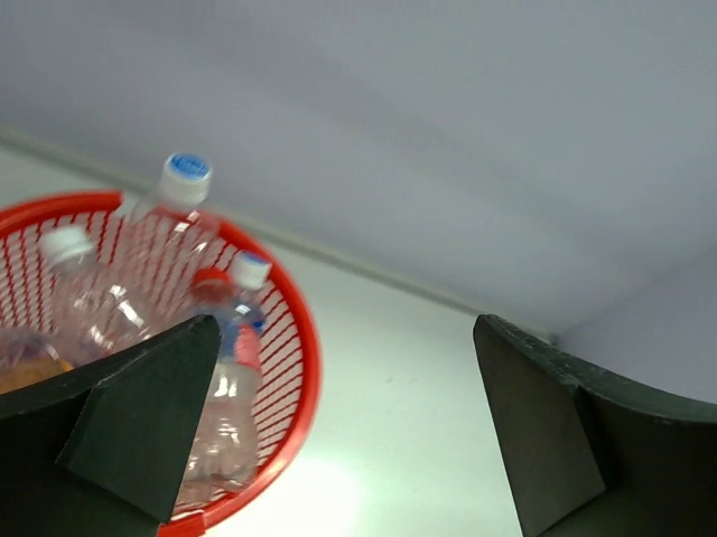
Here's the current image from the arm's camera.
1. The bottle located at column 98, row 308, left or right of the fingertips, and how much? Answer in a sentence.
In the left-right direction, the bottle located at column 98, row 308 is displaced from the claw by 180mm left.
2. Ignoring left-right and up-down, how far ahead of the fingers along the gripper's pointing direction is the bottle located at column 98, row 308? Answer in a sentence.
For the fingertips to be even with the bottle located at column 98, row 308, the arm must advance 94mm.
